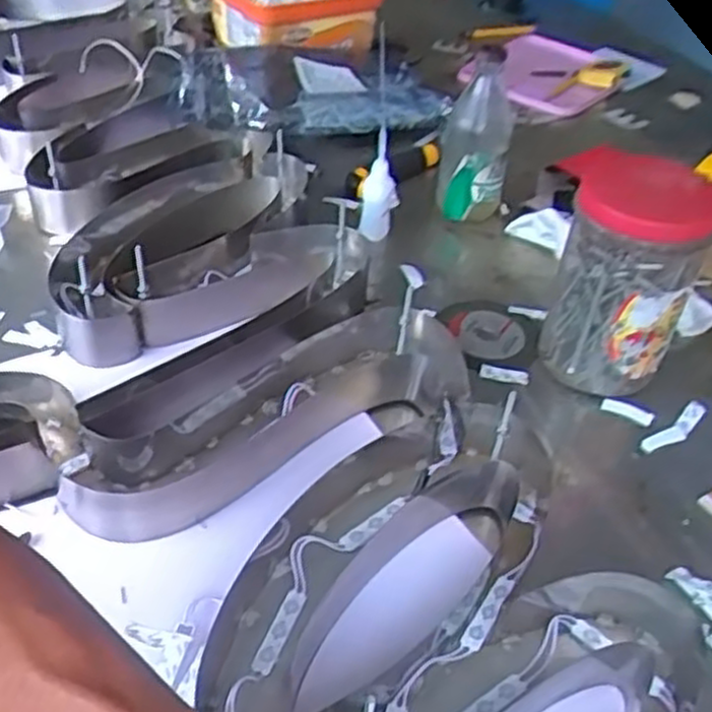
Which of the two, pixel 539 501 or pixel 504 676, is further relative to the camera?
pixel 539 501

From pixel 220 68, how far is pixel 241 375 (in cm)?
42.2

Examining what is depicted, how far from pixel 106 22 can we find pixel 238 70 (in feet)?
1.404

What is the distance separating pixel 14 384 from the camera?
59.5 cm

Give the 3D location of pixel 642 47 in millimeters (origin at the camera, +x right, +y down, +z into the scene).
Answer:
(431, -464, 1269)

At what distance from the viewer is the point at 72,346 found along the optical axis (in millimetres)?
674

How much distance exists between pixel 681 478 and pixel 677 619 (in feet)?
0.489

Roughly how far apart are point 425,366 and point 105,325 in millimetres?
262

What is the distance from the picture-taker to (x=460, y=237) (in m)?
0.864

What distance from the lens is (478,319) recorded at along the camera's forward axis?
0.756 meters

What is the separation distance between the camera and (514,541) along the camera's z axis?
0.551 meters

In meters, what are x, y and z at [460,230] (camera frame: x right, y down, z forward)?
(0.110, -0.132, 0.867)

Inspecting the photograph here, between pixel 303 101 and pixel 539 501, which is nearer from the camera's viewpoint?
pixel 539 501

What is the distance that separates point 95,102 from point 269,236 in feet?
1.420

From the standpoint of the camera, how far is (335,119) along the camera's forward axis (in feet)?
3.258

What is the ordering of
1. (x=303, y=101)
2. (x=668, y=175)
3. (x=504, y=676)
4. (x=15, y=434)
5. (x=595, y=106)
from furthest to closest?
(x=595, y=106) → (x=303, y=101) → (x=668, y=175) → (x=15, y=434) → (x=504, y=676)

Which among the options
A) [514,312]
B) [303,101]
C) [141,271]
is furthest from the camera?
[303,101]

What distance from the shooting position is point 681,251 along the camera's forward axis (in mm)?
597

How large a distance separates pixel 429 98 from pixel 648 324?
53.4cm

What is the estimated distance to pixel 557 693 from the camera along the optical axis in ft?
1.556

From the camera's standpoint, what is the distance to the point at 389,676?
0.467 m

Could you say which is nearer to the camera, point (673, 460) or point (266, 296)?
point (673, 460)

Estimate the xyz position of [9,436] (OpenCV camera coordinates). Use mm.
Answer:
(-240, 56, 546)
